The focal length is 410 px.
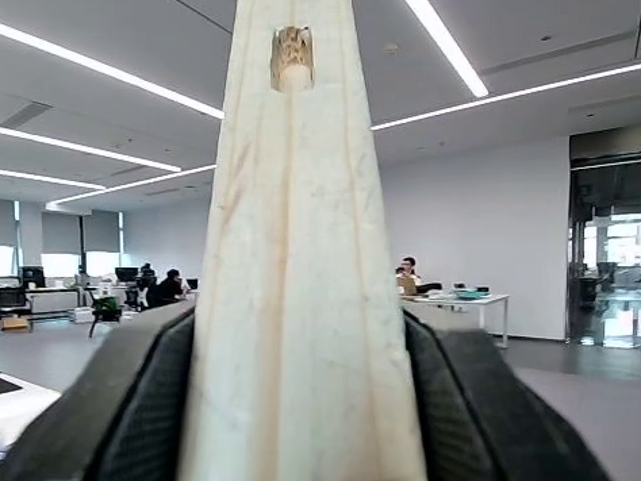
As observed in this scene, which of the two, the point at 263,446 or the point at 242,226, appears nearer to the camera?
the point at 263,446

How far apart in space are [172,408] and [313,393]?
0.024 m

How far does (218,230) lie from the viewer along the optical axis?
86mm

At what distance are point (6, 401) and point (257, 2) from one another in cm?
128.5

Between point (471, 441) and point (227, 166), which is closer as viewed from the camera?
point (471, 441)

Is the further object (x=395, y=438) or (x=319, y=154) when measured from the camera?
(x=319, y=154)

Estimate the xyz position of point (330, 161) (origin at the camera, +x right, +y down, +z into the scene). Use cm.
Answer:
(0.2, -1.7, 9.4)

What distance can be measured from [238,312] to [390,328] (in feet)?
0.093

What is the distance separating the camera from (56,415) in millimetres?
53

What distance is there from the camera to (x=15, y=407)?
959 millimetres

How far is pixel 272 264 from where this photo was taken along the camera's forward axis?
0.080 m

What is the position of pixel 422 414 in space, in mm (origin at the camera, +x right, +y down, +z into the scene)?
(17, 30, 68)

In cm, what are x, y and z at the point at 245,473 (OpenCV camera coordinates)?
(-1.2, 3.8, 6.2)

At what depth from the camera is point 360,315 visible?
0.247 ft

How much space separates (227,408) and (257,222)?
1.48 inches

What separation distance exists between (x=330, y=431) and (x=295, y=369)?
0.012m

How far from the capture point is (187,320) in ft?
0.246

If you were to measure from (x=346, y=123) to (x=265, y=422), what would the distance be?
0.069 metres

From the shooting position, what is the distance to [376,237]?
8.5cm

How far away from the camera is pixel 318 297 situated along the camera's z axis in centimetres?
7.7

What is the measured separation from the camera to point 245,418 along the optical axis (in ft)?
0.217
